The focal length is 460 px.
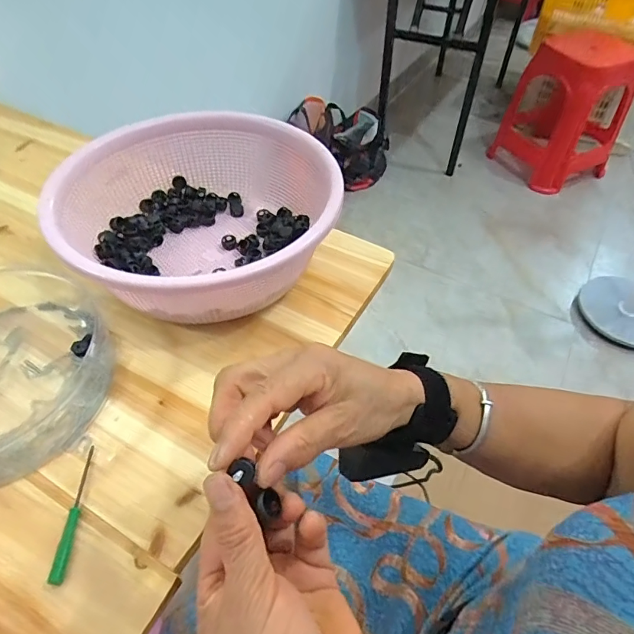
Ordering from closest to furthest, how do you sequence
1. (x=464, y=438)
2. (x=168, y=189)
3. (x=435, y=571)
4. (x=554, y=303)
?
(x=464, y=438) < (x=435, y=571) < (x=168, y=189) < (x=554, y=303)

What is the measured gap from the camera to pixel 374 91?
2.314 m

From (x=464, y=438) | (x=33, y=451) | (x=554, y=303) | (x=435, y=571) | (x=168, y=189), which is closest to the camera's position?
(x=464, y=438)

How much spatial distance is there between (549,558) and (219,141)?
1.663 feet

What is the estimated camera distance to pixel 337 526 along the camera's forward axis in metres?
0.583

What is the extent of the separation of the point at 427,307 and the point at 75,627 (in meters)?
1.354

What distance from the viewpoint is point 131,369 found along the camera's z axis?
42.4 cm

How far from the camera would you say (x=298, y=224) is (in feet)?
1.694

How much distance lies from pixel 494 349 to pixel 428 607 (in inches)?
42.97

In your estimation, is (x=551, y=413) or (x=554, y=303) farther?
(x=554, y=303)

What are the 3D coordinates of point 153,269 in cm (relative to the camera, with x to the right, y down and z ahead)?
(-17.6, -5.1, 49.1)

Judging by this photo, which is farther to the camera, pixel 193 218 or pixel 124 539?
pixel 193 218

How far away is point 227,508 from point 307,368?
0.274ft

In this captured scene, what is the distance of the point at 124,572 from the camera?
0.319 m

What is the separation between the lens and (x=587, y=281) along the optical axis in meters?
1.642

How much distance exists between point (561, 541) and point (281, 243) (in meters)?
0.362

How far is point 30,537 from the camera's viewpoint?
332 millimetres

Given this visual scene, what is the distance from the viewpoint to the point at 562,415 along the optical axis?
1.131ft

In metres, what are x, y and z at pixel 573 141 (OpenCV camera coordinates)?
(1.230, -0.842, 2.182)

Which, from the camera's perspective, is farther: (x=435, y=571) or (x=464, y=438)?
(x=435, y=571)

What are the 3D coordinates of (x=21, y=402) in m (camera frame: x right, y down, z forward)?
(-0.260, 0.075, 0.400)

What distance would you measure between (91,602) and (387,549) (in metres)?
0.347

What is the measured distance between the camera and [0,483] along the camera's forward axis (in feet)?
1.161
